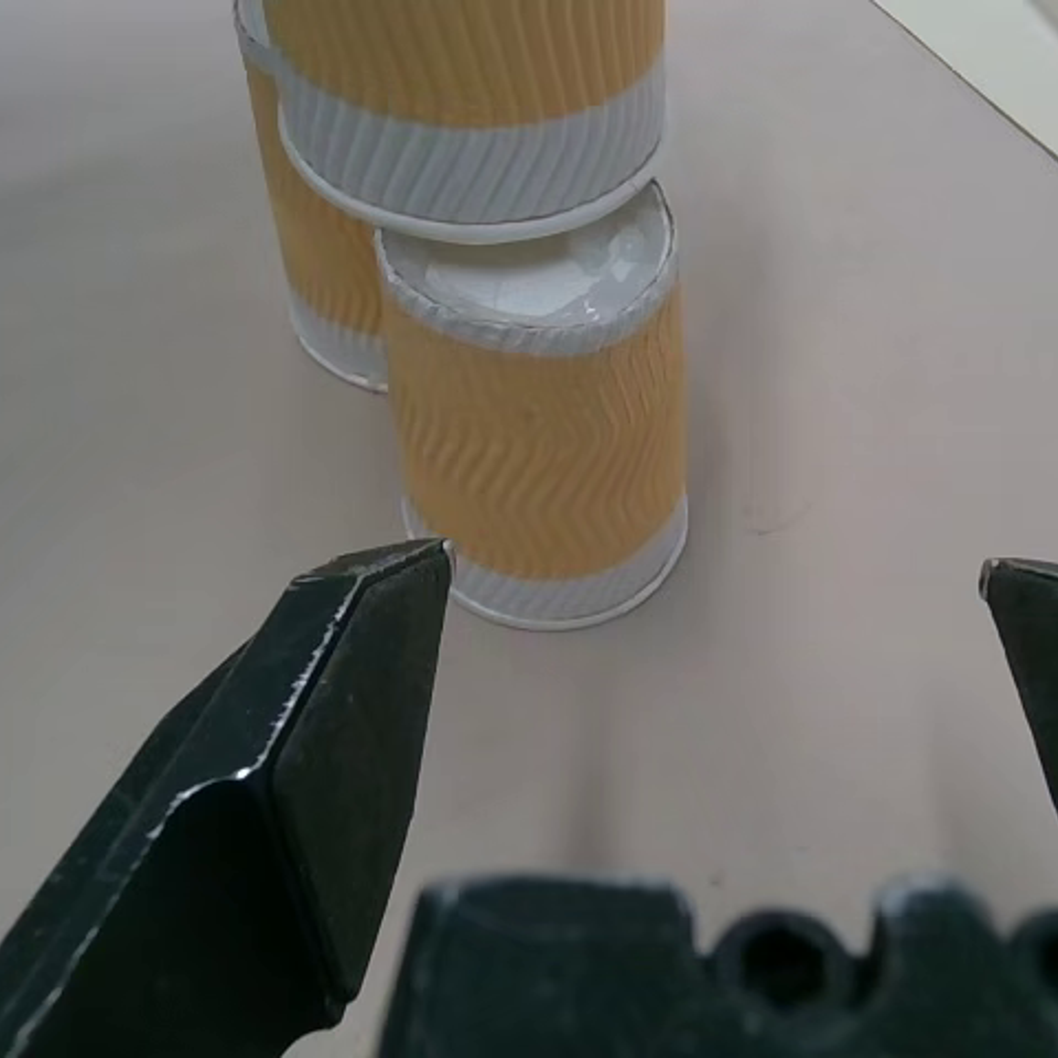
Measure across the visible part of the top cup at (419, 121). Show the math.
True span ≈ 6.5 cm
Edge pixels: (283, 121), (662, 121)
Span in the image = 662 - 283 = 379 px
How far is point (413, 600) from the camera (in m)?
0.087
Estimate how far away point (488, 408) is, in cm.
15.9
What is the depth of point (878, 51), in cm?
37.0
